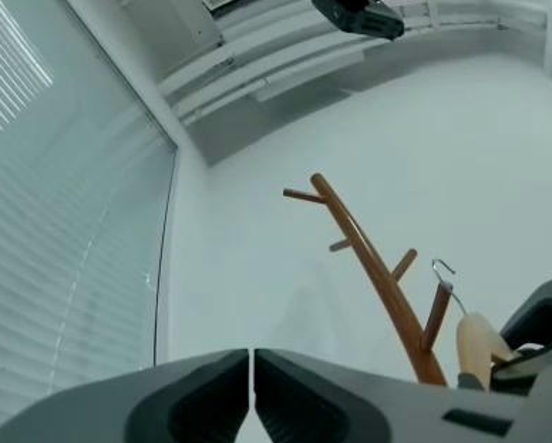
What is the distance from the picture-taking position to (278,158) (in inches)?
40.05

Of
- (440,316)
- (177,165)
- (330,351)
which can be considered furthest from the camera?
(177,165)

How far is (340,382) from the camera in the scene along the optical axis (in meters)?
0.064

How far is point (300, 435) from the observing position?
6.0 cm

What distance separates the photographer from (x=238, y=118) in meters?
1.387

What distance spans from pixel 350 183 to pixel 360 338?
1.763 feet

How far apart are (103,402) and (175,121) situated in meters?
1.130

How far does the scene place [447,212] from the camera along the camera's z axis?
0.595 metres

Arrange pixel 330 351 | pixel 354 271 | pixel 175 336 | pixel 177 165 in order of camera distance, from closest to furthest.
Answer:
pixel 175 336
pixel 330 351
pixel 354 271
pixel 177 165

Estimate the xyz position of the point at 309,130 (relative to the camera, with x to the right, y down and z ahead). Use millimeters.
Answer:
(183, -487, 1124)

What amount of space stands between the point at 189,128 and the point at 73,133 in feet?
2.854

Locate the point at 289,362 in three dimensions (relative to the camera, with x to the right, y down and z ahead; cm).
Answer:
(0.7, 6.0, 8.0)

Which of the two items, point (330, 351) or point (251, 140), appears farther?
point (251, 140)

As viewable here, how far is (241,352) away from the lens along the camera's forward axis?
91mm

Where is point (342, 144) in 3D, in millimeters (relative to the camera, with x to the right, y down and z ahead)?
(304, -353, 964)

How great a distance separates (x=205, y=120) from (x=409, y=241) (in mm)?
1329

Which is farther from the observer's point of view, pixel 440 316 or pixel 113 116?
pixel 113 116

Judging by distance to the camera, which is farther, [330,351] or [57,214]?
[330,351]

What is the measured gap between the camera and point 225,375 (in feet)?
0.234

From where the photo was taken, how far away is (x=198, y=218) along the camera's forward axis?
72.2 cm

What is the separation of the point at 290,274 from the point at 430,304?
37.9cm

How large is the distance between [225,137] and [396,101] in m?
1.053

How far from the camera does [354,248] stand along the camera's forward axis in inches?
13.20
